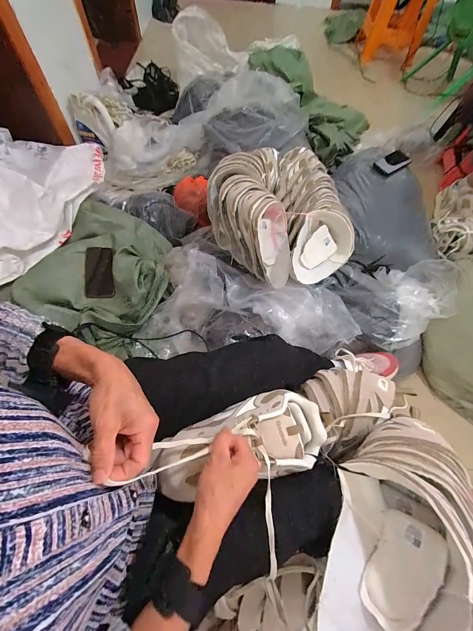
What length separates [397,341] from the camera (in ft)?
2.521

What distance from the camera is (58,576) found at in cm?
17.0

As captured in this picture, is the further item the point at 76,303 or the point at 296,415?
the point at 76,303

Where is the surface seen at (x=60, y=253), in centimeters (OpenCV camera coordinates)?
(-51.9, -18.2, 77.1)

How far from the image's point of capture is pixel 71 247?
30.90 inches

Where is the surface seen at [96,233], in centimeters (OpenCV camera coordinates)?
(-45.4, -26.5, 85.0)

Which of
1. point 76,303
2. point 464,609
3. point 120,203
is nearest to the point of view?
point 464,609

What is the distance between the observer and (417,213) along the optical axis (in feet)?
3.491

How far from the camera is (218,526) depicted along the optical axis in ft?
0.889

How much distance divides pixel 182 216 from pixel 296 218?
1.504 feet

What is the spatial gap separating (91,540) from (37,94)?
1354 millimetres

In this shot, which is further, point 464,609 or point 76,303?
point 76,303

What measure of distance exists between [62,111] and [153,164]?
0.376 metres

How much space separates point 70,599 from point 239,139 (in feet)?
4.263

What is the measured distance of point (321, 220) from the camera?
787 millimetres

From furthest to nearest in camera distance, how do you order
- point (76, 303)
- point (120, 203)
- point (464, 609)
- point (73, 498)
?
point (120, 203) > point (76, 303) > point (464, 609) > point (73, 498)

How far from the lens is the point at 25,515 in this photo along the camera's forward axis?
0.170 m

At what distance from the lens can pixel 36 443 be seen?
0.621 feet

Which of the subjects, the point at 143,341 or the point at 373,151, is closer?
the point at 143,341

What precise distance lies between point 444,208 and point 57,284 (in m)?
1.607

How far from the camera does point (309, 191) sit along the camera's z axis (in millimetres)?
817

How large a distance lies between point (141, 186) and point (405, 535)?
1.386m

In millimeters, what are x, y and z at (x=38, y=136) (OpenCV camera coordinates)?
(-803, -725, 1063)
